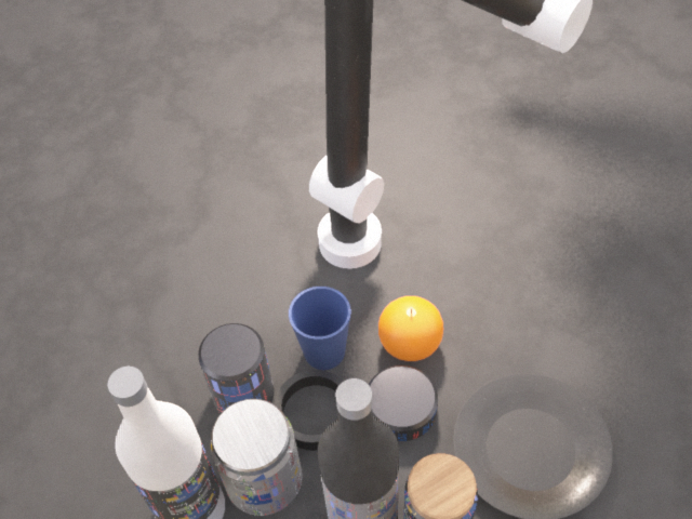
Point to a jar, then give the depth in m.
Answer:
(440, 489), 0.846 m

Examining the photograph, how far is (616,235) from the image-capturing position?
3.883 ft

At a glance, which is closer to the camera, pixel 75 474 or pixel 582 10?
pixel 582 10

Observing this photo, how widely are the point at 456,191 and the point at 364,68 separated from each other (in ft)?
1.158

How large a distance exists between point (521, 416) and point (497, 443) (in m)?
0.046

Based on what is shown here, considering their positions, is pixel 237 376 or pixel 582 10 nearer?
pixel 582 10

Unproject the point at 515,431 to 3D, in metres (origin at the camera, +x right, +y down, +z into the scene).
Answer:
(0.196, 0.200, 1.020)

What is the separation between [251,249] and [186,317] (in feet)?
0.432

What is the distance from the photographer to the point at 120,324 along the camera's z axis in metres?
1.134

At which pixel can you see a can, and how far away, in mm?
(404, 401), 1015 mm

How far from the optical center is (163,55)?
1432mm

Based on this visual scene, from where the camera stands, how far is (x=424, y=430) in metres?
1.016

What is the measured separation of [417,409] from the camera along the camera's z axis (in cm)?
100.9

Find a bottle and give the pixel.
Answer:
(163, 453)

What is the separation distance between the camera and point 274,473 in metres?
0.897

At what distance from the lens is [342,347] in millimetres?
1052

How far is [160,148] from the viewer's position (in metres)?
1.312

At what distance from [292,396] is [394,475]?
27.0 centimetres

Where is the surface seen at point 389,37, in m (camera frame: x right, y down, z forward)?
(0.071, -0.362, 1.435)

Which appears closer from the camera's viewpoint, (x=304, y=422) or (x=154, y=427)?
(x=154, y=427)
